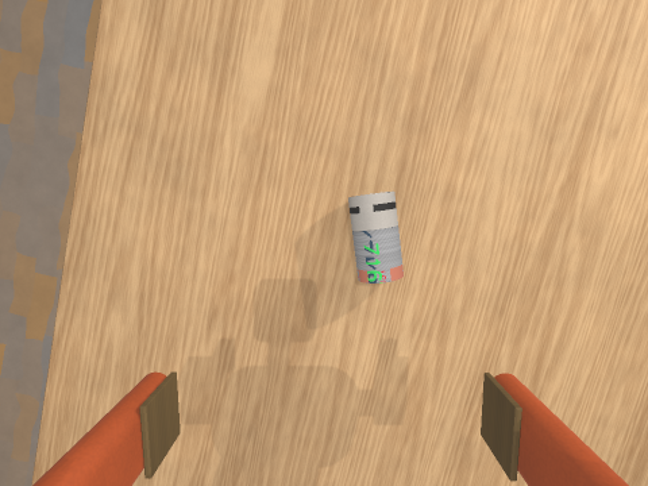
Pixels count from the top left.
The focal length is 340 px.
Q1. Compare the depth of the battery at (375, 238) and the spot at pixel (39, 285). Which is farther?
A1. spot at pixel (39, 285)

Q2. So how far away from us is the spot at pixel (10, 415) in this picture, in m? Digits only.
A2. 0.922

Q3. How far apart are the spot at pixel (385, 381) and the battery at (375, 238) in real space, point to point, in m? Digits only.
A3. 0.124

